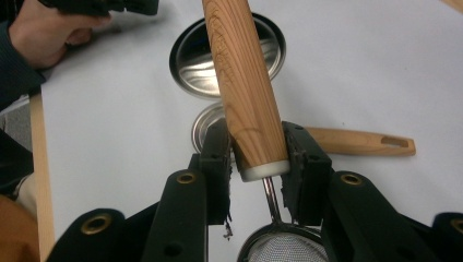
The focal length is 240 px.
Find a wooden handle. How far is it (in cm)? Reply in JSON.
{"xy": [245, 86], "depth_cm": 9.6}
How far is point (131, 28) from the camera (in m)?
0.352
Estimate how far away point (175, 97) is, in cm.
28.2
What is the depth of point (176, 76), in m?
0.294
